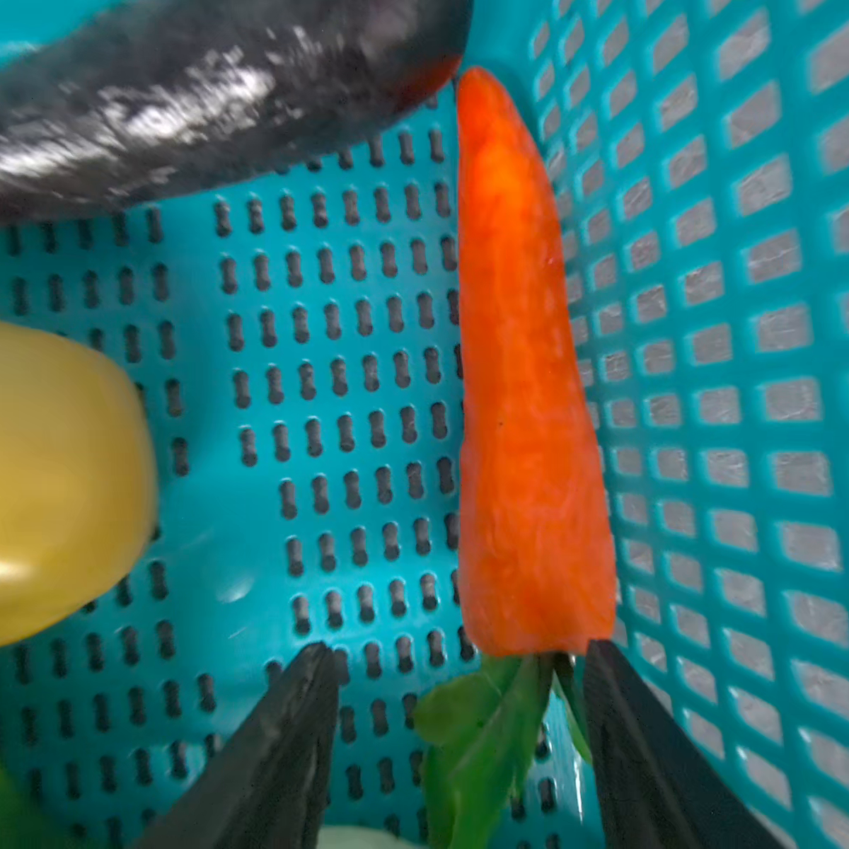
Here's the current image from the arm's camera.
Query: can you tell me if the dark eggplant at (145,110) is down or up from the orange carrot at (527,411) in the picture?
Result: up
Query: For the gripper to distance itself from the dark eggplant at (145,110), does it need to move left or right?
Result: right
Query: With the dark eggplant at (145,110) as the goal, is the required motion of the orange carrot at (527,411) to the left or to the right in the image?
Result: left
